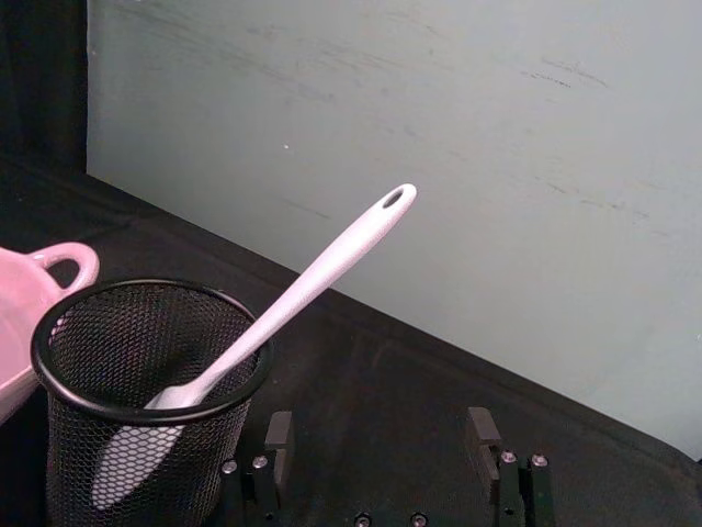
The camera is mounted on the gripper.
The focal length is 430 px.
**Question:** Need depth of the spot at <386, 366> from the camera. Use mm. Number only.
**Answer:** 366

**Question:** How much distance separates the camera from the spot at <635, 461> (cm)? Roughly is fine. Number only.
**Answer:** 36

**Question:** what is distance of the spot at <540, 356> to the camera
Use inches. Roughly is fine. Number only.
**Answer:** 29

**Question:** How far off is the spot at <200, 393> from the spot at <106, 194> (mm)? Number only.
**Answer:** 365

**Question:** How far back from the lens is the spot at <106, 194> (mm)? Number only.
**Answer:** 469

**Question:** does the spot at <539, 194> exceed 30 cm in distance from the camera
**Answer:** yes

